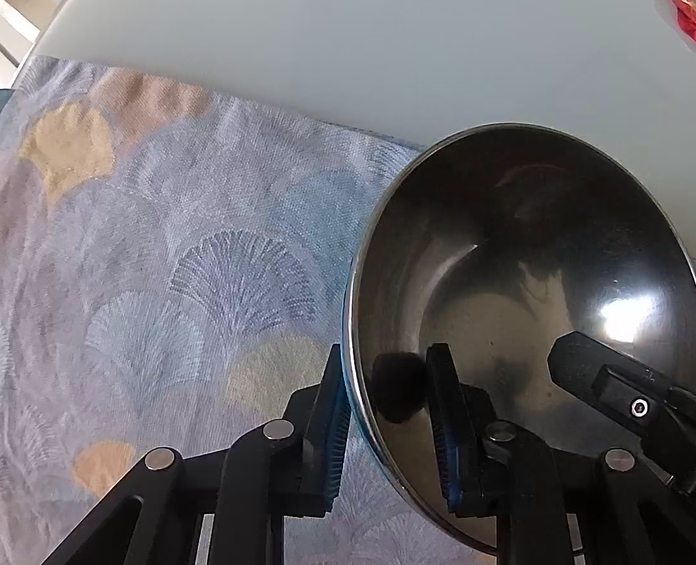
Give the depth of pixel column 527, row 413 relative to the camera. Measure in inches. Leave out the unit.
5.0
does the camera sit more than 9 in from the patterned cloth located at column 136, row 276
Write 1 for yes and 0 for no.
0
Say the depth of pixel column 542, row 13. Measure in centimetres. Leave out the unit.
17.3
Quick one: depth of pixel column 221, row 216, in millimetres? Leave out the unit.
141
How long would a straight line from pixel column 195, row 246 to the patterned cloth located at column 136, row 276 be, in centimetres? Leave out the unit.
2.7
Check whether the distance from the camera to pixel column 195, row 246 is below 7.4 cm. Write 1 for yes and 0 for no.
0
